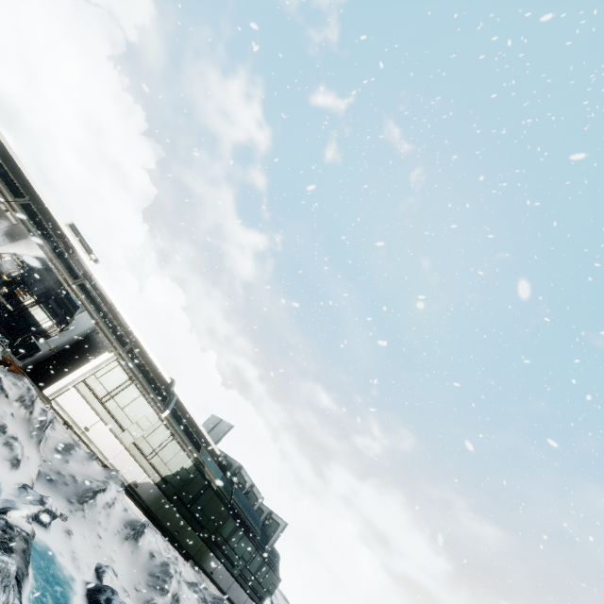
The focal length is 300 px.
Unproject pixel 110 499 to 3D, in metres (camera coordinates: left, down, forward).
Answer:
(6.36, 6.58, 10.05)

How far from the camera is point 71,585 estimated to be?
6.54 meters

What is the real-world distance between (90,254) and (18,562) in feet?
53.4

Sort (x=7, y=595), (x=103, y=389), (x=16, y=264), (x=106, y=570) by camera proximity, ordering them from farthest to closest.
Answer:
(x=16, y=264)
(x=103, y=389)
(x=106, y=570)
(x=7, y=595)

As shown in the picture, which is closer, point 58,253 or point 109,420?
point 109,420

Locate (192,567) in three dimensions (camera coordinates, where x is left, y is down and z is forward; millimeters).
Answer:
(5865, 14295, 16250)

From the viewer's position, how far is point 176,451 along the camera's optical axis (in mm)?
15047

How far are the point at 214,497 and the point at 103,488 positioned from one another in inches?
323

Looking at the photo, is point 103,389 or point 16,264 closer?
point 103,389

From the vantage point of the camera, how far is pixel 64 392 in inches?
478

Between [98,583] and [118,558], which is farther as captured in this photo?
[118,558]

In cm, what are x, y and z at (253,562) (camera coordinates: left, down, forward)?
(291, 1555, 1806)

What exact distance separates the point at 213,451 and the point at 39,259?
600 inches

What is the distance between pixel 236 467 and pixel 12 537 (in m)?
16.1

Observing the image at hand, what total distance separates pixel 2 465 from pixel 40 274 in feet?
45.5

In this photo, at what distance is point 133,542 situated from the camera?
9875 millimetres

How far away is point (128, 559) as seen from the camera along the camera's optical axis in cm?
930

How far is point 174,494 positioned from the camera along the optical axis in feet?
49.1

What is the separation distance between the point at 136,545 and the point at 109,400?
570 centimetres

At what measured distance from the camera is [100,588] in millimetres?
6703

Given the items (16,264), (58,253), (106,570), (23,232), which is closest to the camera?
(106,570)

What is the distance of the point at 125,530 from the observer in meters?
9.84

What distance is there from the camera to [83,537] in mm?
8086
